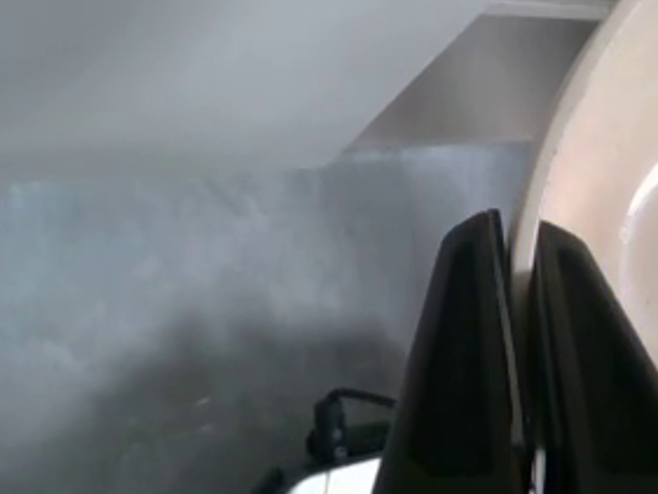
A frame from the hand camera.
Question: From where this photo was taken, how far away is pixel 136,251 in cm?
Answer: About 78 centimetres

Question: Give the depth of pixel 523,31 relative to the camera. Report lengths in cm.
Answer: About 79 centimetres

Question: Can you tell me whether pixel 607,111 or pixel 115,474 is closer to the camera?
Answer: Pixel 607,111

